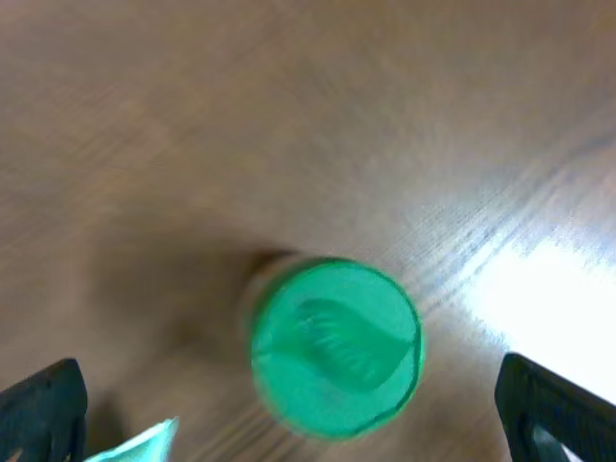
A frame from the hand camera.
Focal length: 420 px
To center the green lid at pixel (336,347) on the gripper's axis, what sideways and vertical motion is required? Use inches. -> right 0.7 inches; down 1.4 inches
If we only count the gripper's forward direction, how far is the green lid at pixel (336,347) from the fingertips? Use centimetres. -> around 5.1 centimetres
